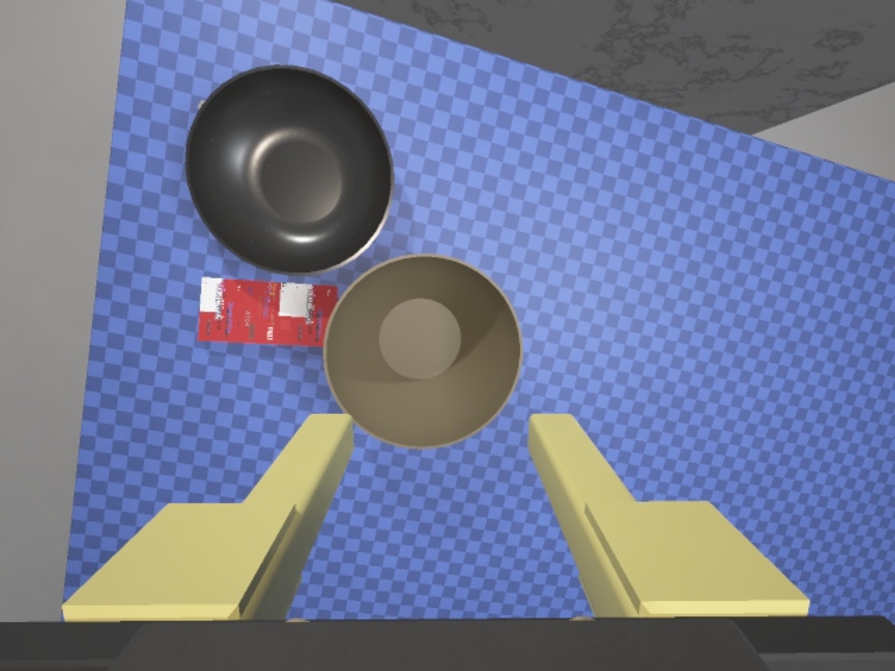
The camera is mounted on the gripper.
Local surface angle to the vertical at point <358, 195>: 62 degrees
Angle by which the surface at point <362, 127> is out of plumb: 41 degrees
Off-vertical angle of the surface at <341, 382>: 20 degrees
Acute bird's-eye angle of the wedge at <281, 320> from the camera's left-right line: 4 degrees
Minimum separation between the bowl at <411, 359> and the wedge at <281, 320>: 1.2 inches
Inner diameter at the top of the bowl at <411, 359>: 7.0 inches
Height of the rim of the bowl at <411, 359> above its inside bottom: 3.3 inches
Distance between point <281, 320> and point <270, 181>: 5.5 inches
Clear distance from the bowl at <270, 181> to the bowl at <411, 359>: 1.3 inches
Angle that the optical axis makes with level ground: 78 degrees
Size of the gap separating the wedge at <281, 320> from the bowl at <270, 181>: 1.2 inches
